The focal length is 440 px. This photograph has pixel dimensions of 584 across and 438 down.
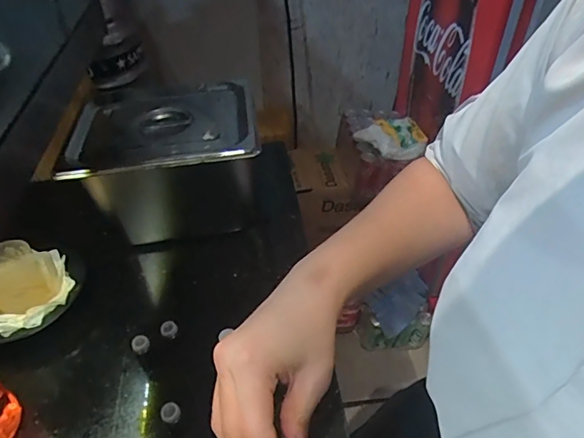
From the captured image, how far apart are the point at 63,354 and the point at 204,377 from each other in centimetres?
23.0

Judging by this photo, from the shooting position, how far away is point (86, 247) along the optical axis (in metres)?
0.796

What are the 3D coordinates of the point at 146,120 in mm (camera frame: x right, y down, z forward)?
(-256, -173, 776)

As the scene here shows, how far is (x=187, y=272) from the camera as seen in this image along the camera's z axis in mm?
778

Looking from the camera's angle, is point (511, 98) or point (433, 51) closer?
point (511, 98)

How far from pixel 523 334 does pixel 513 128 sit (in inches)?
6.56

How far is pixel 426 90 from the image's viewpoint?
1402 mm

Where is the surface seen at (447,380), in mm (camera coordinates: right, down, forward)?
(105, 109, 298)

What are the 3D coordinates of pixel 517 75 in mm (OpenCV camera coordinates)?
(172, -110, 335)

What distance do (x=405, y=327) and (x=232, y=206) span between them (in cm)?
85.0

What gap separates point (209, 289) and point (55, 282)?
0.831 feet

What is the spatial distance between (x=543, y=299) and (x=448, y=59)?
112.2 cm

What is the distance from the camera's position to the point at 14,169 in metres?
0.609

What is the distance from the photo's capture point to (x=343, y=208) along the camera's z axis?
1.546m

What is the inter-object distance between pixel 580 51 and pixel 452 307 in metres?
0.181

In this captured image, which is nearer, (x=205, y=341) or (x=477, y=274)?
(x=477, y=274)

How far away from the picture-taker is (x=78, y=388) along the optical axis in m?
0.632

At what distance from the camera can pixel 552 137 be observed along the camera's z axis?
0.874 feet

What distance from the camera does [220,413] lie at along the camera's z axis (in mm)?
288

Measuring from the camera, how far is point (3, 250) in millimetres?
709

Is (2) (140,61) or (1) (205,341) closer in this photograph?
(1) (205,341)

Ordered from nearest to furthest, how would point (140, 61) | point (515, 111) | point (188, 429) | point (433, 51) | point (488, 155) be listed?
point (515, 111)
point (488, 155)
point (188, 429)
point (140, 61)
point (433, 51)

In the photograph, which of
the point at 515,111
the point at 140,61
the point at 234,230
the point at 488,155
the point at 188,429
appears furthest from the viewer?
the point at 140,61
